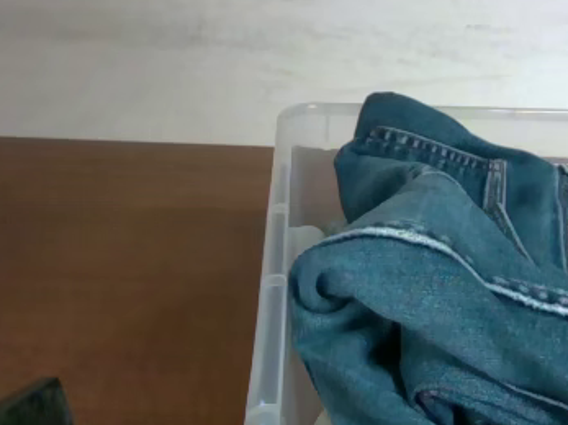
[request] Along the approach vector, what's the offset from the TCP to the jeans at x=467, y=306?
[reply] Around 2.9 inches
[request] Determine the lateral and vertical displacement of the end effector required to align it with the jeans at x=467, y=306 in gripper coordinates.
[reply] Right: 1.8 inches, down: 1.2 inches
